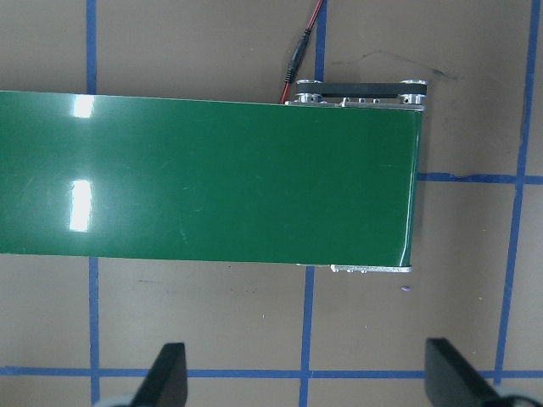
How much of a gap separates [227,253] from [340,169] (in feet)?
0.44

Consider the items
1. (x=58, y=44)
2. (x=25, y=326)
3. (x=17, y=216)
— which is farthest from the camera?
(x=25, y=326)

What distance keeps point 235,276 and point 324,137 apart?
19.0 centimetres

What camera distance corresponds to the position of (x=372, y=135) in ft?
1.20

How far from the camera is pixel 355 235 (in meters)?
0.38

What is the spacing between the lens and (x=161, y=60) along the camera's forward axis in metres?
0.41

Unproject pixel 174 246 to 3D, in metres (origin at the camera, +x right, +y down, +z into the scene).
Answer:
(-0.095, 0.041, 0.371)

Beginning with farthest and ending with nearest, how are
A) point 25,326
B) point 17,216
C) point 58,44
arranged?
point 25,326 > point 58,44 > point 17,216

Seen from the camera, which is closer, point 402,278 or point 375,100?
point 375,100

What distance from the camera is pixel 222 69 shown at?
0.42 metres

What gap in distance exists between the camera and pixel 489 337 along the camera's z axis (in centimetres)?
47.1

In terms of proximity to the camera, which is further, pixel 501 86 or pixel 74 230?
pixel 501 86

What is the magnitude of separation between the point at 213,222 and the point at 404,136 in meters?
0.20

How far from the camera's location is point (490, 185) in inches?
17.63

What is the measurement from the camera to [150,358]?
45.4 cm

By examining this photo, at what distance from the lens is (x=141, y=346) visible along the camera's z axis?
451 millimetres

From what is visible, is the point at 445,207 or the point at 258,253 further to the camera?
the point at 445,207

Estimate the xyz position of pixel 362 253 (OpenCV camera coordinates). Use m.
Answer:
(0.085, 0.049, 0.379)

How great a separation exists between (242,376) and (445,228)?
29.3cm

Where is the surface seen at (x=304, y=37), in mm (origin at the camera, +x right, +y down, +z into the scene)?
(31, -174, 413)

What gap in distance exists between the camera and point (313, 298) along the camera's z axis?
0.45 metres

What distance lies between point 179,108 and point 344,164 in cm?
16.1

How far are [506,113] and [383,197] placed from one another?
193mm
